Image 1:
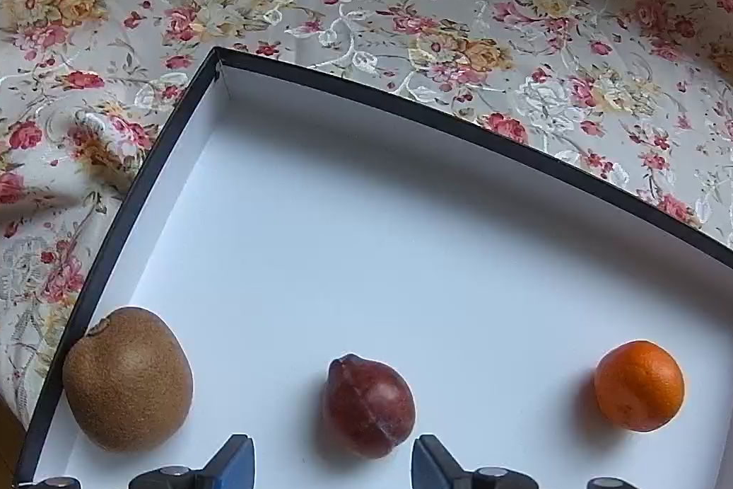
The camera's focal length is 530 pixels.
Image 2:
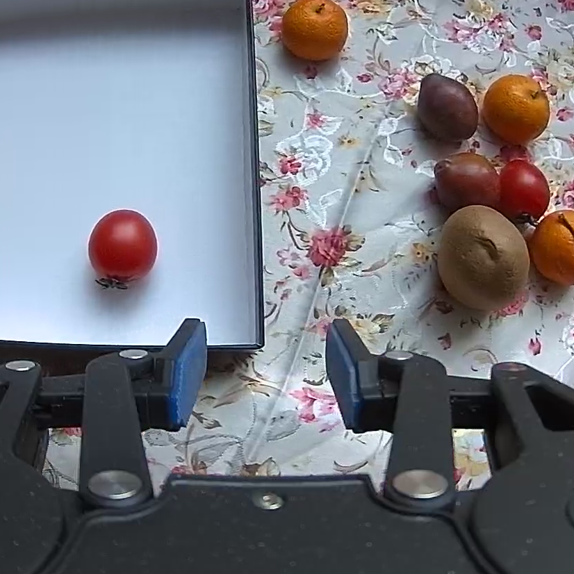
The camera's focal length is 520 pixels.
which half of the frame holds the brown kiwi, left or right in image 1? Left.
